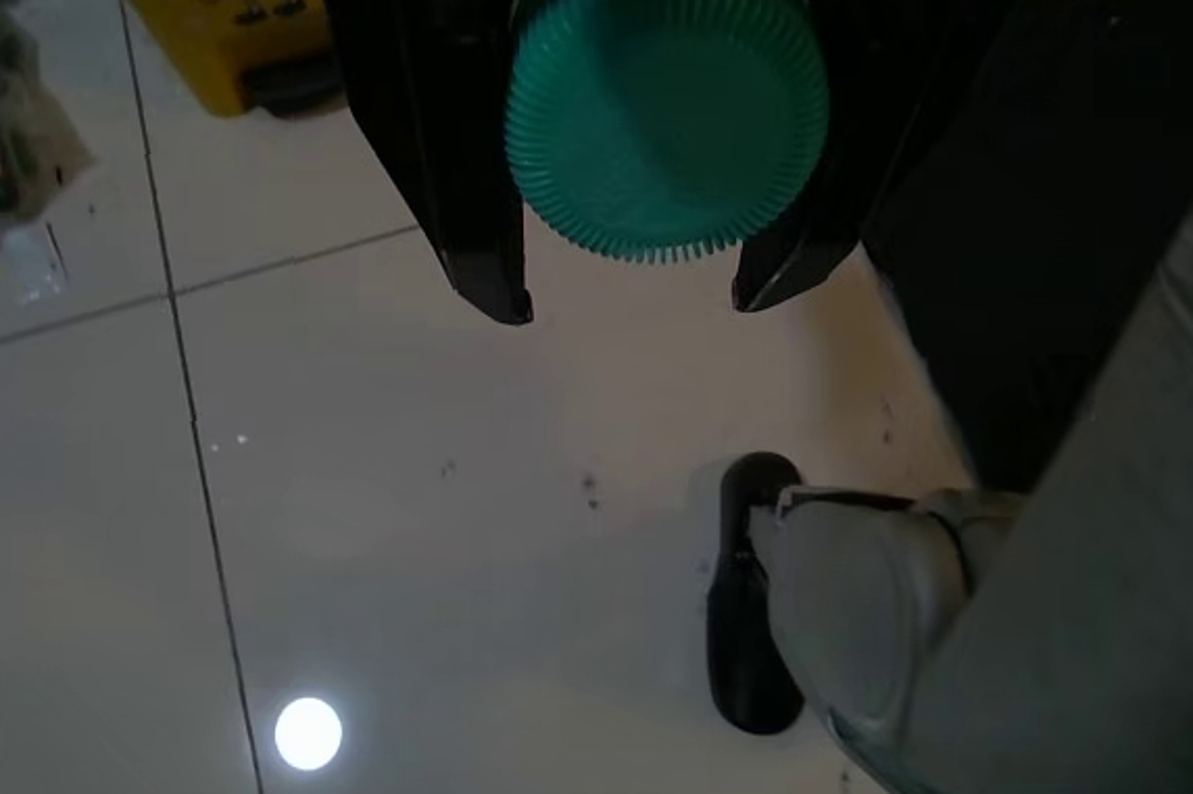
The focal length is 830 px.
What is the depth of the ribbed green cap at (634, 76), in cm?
6.8
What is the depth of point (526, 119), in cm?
7.0
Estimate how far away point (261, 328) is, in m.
0.651
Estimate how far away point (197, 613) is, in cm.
59.8
